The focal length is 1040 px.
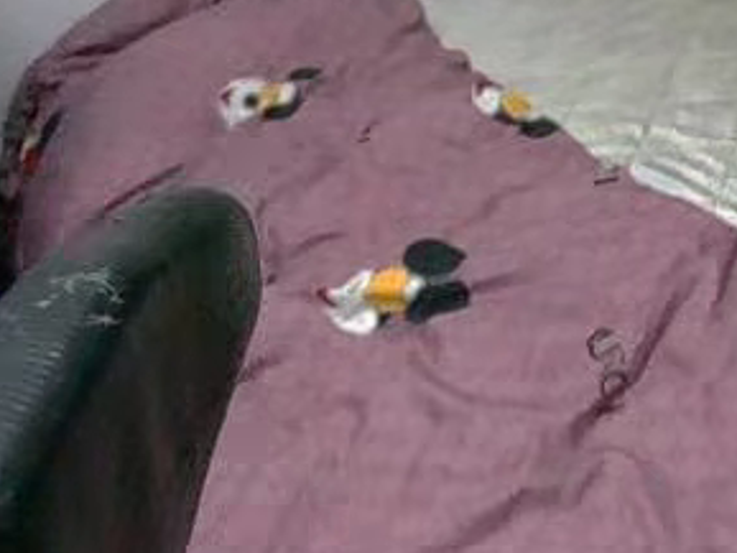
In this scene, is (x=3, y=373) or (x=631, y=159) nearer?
(x=3, y=373)

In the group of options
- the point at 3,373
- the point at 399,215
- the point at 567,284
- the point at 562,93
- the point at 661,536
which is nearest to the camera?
the point at 3,373

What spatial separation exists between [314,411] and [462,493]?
5.88 inches

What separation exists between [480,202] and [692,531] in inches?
15.78

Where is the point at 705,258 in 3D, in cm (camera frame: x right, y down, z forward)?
(23.2, -1.1, 69.4)

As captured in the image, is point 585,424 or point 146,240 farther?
point 585,424

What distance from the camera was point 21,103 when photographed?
1303mm

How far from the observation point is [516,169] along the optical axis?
2.945 ft

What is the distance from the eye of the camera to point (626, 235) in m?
0.752

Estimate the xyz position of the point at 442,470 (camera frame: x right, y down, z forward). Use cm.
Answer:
(4.5, 11.4, 62.3)

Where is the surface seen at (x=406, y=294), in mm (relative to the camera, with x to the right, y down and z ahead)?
(30, 13, 785)

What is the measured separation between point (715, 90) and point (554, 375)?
435 mm

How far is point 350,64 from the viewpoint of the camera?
3.854 ft

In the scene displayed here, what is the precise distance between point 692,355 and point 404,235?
29.6 centimetres

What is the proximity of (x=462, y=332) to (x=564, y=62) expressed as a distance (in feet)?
1.617

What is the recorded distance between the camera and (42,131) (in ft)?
4.039

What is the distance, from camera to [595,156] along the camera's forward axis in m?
0.919

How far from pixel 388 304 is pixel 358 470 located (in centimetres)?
16.6

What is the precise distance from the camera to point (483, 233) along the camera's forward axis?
0.828 metres

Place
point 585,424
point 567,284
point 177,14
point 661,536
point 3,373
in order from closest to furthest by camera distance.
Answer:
point 3,373
point 661,536
point 585,424
point 567,284
point 177,14

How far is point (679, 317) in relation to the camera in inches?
25.95

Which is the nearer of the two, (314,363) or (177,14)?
(314,363)

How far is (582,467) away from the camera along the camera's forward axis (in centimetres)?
58.5
